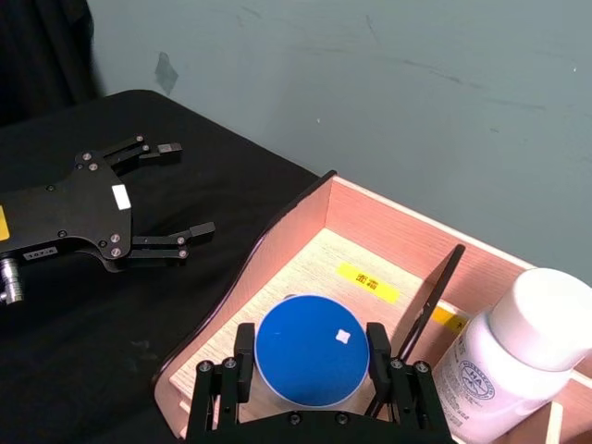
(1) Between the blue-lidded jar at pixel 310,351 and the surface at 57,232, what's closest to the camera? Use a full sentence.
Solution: Looking at the blue-lidded jar at pixel 310,351 and the surface at 57,232, the camera sits closer to the blue-lidded jar at pixel 310,351.
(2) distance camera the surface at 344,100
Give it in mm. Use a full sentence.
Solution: The surface at 344,100 appears at a camera distance of 442 mm.
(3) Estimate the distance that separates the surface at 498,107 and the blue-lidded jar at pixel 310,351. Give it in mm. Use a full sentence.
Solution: distance from the surface at 498,107 to the blue-lidded jar at pixel 310,351 is roughly 308 mm
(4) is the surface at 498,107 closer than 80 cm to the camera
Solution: Yep.
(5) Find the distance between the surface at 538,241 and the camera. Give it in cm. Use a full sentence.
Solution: The camera is separated from the surface at 538,241 by 37.5 cm.
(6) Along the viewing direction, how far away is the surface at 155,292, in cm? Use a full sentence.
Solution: Seen from the camera, the surface at 155,292 lies at a depth of 35.7 cm.
